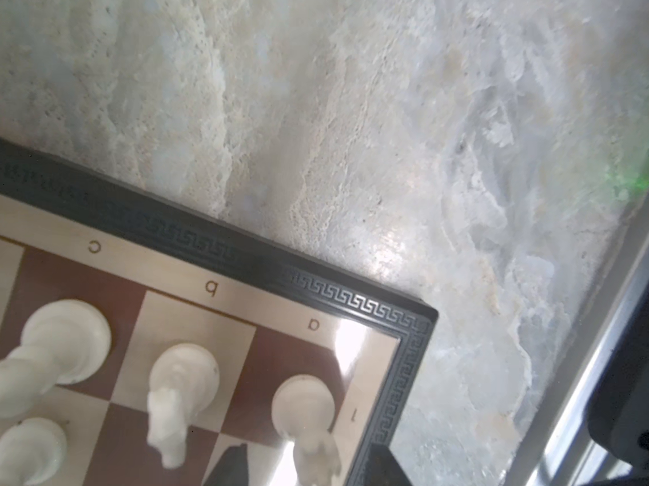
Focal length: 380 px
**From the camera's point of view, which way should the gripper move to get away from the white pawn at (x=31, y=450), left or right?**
right

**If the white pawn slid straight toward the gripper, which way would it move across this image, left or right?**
right

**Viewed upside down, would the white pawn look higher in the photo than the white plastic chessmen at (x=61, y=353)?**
yes

